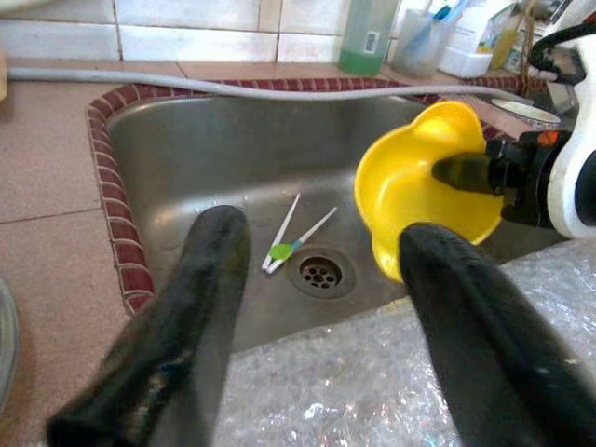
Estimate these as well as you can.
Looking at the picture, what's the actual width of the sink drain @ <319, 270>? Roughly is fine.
3 in
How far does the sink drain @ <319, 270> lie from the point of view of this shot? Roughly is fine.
17 in
